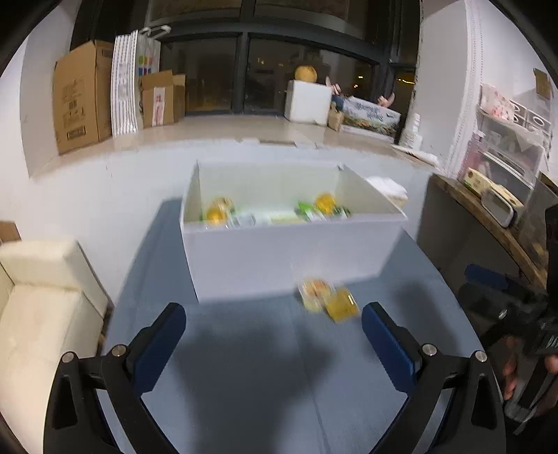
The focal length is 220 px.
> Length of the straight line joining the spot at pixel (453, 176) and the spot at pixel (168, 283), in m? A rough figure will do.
approximately 0.97 m
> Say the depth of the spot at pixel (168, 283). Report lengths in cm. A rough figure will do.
approximately 28 cm
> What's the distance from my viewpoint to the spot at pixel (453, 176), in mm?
approximately 599 mm
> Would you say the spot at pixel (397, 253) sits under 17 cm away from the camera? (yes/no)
no
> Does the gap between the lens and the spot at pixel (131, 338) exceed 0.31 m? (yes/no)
no
